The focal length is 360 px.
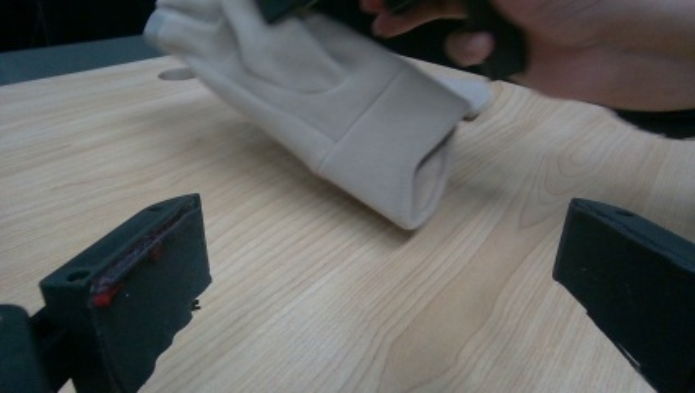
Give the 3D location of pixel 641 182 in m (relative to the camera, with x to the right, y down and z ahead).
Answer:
(0.204, -0.009, 0.243)

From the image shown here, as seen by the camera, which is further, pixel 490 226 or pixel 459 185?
pixel 459 185

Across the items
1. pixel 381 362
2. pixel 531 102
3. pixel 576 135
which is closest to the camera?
pixel 381 362

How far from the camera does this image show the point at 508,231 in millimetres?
198

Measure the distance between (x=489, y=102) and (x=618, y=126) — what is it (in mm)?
112

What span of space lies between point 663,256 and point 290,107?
0.171m

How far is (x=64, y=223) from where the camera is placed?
0.192 meters

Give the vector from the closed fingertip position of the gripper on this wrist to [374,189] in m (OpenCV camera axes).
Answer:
(0.004, -0.010, 0.074)

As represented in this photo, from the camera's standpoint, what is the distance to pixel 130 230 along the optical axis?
0.071 metres

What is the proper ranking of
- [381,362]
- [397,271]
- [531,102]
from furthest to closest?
1. [531,102]
2. [397,271]
3. [381,362]

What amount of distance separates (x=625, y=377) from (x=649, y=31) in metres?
0.132

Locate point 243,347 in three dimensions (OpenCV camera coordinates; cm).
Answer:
(-3.9, 5.9, 13.6)

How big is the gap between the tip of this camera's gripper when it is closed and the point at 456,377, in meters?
0.069

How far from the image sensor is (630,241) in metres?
0.068

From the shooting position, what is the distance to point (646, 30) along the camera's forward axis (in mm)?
136

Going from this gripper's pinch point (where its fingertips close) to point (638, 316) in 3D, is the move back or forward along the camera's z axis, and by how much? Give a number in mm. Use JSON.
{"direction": "back", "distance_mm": 45}

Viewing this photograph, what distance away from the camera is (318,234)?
0.191m

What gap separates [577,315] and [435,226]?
0.077m

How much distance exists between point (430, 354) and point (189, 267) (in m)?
0.099

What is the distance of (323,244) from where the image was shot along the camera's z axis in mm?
184

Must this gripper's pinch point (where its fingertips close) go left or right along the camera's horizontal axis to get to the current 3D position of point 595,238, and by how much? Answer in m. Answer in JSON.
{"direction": "right", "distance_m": 0.044}

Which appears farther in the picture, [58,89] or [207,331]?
[58,89]

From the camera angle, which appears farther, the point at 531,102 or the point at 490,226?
the point at 531,102

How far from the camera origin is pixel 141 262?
0.216 ft

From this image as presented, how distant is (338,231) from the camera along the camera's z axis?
0.194 meters

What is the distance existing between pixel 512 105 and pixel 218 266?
0.312 m

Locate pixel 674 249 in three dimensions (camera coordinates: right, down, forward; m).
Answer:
(0.059, 0.010, 0.063)
